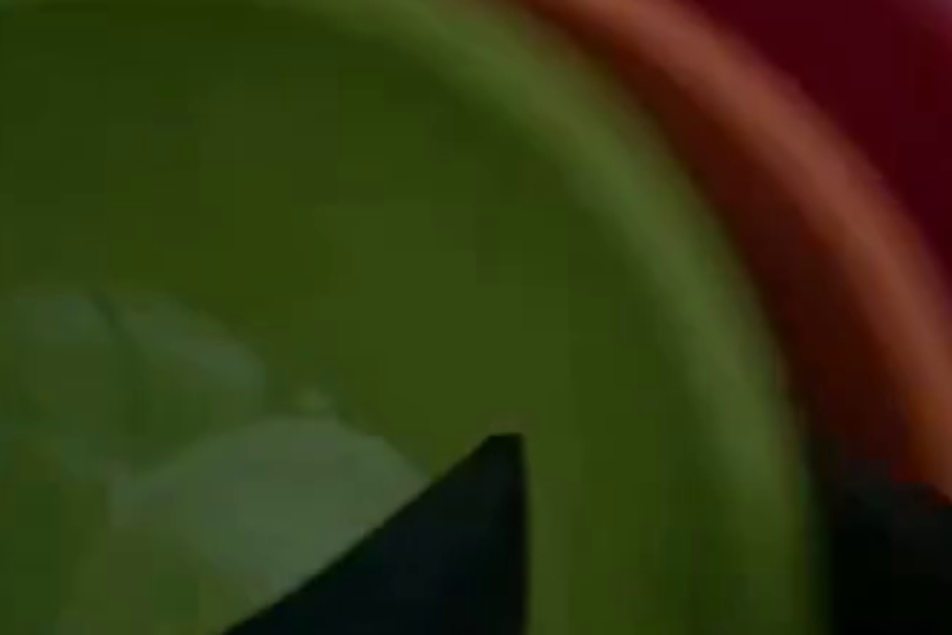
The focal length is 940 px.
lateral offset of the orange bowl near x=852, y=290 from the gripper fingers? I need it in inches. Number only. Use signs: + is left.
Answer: -0.9
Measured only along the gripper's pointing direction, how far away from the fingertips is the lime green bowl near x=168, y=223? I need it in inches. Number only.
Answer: 2.5
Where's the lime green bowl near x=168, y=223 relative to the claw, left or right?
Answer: left
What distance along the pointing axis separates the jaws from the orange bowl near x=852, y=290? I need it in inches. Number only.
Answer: 0.5
